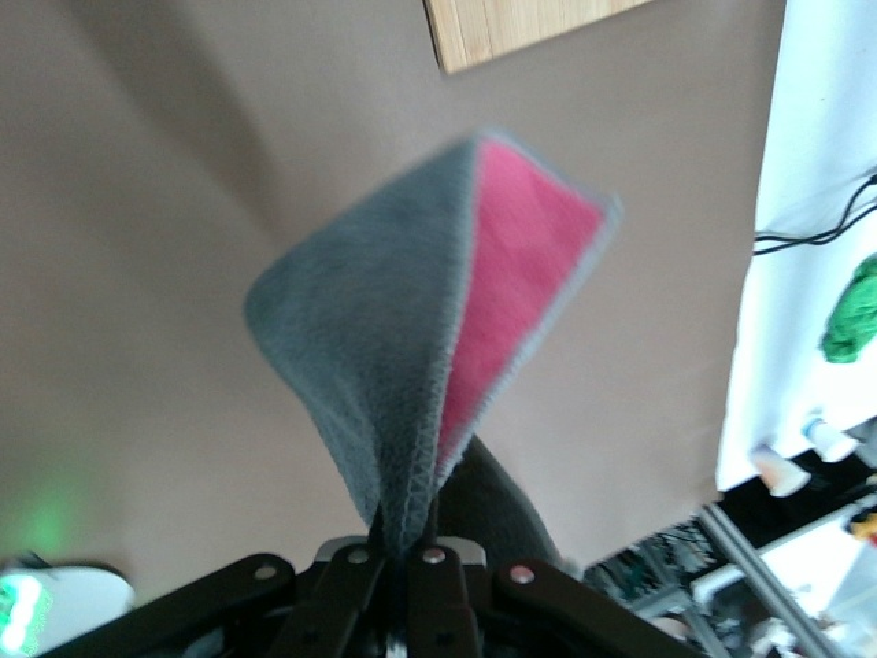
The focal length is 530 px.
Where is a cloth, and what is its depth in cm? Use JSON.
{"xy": [406, 311], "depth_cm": 17.4}
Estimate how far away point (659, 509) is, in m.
1.071
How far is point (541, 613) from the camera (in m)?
0.100
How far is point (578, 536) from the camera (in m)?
1.023
